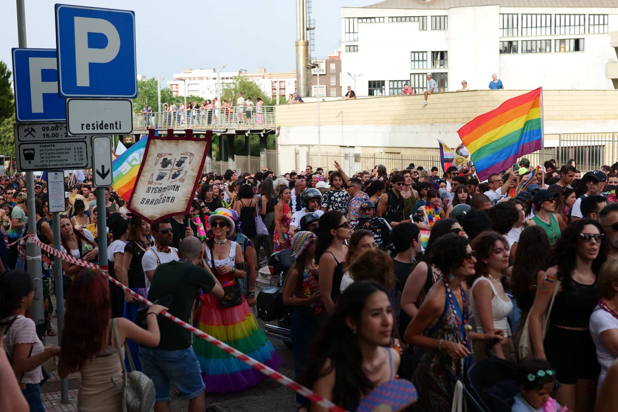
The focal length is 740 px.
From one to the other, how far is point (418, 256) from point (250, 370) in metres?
1.95

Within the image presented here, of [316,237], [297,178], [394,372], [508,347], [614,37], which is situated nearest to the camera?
[394,372]

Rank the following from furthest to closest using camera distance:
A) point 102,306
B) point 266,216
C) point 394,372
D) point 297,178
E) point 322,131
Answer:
point 322,131
point 297,178
point 266,216
point 102,306
point 394,372

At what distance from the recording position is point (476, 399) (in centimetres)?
409

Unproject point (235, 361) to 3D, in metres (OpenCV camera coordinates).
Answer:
(-0.69, 1.48, 7.02)

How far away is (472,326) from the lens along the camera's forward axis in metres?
5.03

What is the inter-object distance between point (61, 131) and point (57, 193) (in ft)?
2.10

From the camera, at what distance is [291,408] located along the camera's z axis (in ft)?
21.5

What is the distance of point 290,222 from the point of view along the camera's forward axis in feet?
38.7

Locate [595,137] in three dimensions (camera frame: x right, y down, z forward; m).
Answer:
(12.73, -3.06, 32.84)

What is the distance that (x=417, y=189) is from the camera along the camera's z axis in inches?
474

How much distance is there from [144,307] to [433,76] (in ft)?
197

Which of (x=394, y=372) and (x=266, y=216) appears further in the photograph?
(x=266, y=216)

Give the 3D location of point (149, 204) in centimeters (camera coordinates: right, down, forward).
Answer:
(-144, -2, 668)

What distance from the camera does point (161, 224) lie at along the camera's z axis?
6.91 meters

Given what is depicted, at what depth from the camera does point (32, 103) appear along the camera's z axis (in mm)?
6984

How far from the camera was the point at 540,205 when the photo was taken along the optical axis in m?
7.94

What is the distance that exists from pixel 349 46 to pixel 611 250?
60984mm

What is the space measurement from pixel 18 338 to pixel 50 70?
3543 mm

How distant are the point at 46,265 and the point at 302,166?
39.5 meters

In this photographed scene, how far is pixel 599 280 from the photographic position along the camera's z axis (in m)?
4.64

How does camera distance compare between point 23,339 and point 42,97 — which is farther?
point 42,97

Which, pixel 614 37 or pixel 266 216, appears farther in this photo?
pixel 614 37
